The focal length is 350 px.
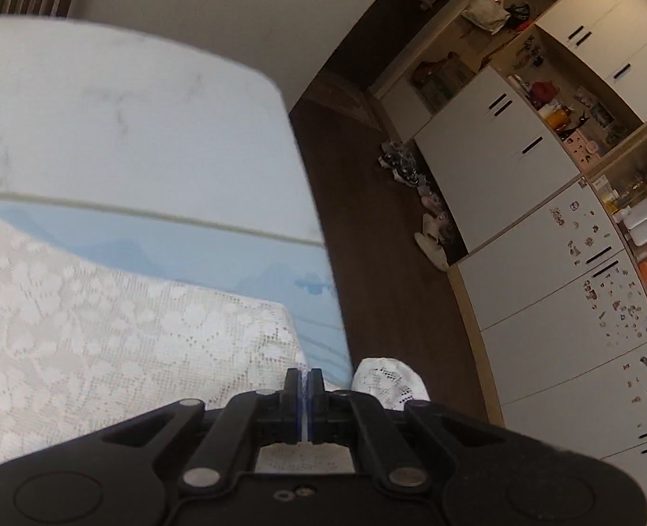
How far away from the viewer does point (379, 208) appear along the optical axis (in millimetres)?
1734

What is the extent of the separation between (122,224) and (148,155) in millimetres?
76

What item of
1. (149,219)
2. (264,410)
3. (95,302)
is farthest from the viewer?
(149,219)

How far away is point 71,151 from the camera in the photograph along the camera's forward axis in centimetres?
21.1

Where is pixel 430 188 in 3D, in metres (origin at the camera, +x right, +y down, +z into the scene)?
(0.651, -0.464, 2.080)

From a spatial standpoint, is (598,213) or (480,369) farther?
(480,369)

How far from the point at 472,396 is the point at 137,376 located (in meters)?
1.539

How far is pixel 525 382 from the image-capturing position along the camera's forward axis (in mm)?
1309

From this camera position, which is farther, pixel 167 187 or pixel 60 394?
pixel 167 187

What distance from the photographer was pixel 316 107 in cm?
203.9

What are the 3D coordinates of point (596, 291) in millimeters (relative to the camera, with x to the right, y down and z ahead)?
(1108, 79, 1120)

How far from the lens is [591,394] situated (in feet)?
3.412

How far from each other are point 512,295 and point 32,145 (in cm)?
167.7

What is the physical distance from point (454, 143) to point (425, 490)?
2.130 meters

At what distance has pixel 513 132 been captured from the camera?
61.82 inches

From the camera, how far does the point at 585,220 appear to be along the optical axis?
1203 millimetres

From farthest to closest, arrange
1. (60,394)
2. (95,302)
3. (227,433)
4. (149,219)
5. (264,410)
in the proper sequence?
(149,219)
(95,302)
(60,394)
(264,410)
(227,433)

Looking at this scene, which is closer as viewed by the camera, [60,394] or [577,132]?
[60,394]

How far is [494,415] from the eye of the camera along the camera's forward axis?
1.381m

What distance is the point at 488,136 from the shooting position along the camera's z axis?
1699mm

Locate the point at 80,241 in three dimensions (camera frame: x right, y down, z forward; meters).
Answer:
(-0.151, -0.017, 0.185)

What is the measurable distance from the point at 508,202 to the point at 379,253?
0.710 metres

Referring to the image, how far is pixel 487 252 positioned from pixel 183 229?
5.375ft
